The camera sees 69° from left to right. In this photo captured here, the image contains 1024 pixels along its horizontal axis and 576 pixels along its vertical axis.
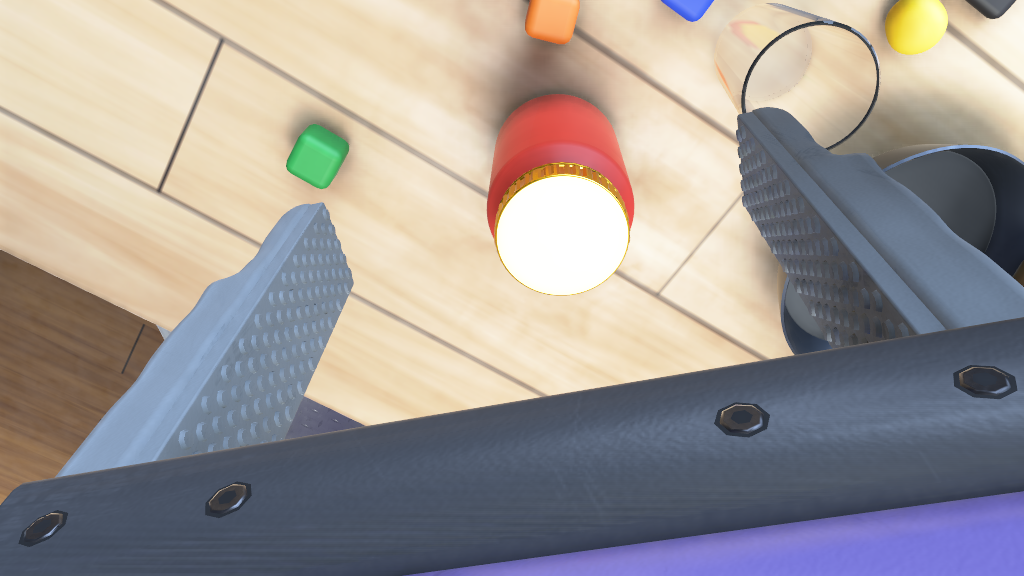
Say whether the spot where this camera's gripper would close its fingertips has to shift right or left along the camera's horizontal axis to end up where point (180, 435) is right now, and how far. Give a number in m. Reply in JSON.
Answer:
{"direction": "left", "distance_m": 0.054}

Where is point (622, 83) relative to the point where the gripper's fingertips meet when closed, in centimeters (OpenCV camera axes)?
(6.4, -10.7, 28.1)

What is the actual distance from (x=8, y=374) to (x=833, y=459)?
70.95 inches

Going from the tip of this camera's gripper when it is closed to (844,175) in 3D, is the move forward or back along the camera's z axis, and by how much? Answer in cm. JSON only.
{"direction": "back", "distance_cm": 5.4}

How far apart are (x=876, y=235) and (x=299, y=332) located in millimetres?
110

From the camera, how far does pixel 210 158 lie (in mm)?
497

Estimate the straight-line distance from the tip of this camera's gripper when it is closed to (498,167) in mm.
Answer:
222

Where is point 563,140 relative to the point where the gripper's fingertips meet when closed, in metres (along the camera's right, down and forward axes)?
(0.021, -0.055, 0.200)

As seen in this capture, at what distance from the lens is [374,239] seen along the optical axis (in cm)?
52.3

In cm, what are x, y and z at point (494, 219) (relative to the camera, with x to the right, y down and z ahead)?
(-0.9, -3.7, 39.9)

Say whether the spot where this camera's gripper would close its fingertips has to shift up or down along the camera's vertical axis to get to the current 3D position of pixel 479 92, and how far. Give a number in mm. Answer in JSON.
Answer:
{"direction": "up", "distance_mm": 102}

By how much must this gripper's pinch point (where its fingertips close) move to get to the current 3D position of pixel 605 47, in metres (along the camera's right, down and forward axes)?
(0.052, -0.126, 0.270)

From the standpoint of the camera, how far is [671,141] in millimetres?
482

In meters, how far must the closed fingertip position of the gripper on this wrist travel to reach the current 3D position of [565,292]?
0.208

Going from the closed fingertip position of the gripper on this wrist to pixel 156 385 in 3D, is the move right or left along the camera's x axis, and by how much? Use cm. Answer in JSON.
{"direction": "left", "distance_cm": 6.3}

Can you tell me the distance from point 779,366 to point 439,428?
3.4 centimetres

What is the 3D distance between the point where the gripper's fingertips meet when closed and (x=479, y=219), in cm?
33.1

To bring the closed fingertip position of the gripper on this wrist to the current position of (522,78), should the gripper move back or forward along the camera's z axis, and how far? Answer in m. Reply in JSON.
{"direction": "forward", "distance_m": 0.281}

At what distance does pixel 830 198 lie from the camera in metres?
0.125

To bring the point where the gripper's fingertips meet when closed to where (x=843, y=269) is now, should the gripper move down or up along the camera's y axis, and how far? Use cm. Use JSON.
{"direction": "down", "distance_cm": 1.8}
